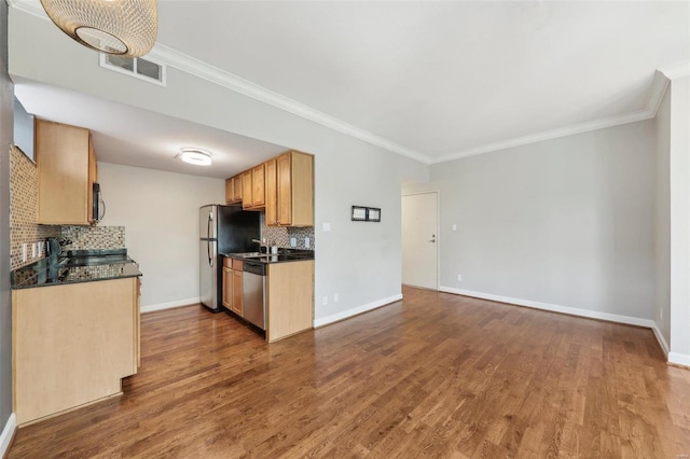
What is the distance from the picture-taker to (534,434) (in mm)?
1610

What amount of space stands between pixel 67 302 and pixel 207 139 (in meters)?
1.82

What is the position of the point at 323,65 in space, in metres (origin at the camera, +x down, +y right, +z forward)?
(-1.50, -0.19, 2.36)

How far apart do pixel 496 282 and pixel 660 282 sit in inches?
75.5

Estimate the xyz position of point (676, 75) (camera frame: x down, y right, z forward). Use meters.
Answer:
(-1.46, 3.15, 2.46)

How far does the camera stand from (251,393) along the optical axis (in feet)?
6.59

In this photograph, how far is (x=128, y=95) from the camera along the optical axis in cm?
204

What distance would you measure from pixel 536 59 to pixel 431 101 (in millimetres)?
1019

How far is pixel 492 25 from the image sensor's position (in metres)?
1.92

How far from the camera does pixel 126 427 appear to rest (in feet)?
5.47

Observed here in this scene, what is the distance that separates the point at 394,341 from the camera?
9.82ft

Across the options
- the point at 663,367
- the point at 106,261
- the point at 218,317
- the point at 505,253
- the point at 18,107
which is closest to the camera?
the point at 18,107

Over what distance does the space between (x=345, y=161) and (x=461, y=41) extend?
6.63 feet

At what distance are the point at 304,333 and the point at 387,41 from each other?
10.3 feet

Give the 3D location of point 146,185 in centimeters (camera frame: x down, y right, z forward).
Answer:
(-69, -312, 405)

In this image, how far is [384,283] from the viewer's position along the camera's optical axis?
4.43 metres

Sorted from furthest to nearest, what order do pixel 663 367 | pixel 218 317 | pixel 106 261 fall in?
pixel 218 317, pixel 106 261, pixel 663 367

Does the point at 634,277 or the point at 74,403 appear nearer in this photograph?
the point at 74,403

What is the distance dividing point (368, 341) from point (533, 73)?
324cm

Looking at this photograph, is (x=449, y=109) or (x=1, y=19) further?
(x=449, y=109)

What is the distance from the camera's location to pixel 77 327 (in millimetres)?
1857

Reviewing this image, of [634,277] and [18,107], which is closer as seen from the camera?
[18,107]

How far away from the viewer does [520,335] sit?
3.14m
